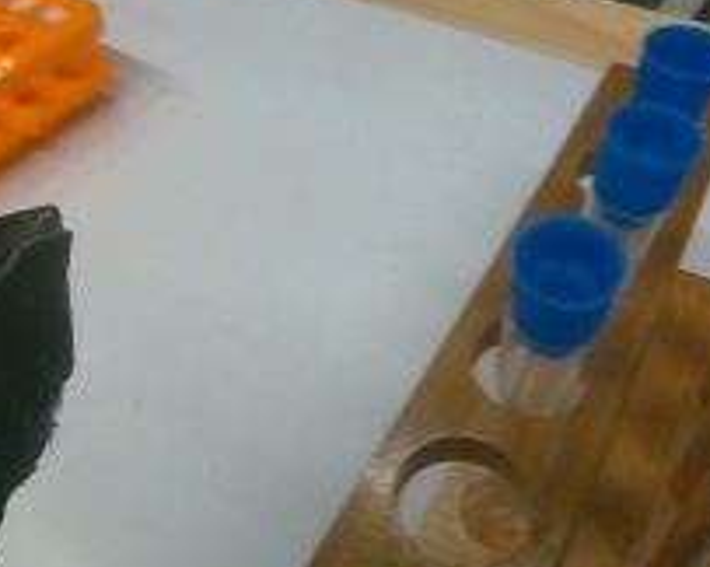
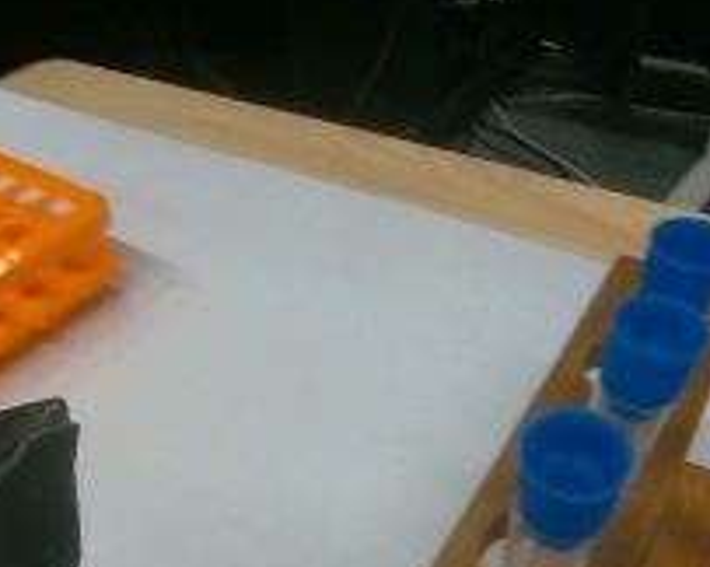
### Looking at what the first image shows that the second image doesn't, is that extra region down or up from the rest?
down

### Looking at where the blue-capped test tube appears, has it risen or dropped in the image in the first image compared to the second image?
risen

